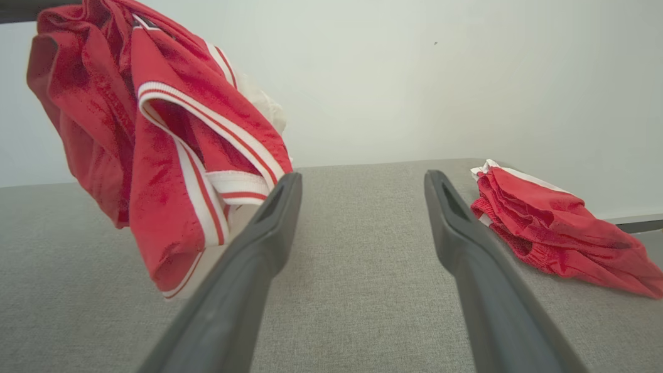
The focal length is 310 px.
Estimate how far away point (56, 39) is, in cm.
17.3
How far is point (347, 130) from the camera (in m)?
0.69
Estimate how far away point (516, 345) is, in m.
0.06
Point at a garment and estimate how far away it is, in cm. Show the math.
Pixel: (161, 130)
Opposite edges: (78, 180), (229, 65)
Size in pixels = sqrt((229 - 78)**2 + (180 - 65)**2) = 190 px
Actual size ~ 13.0 cm
Distance from the camera = focal length * actual size / size in pixels = 310 * 13.0 / 190 = 21.2 cm
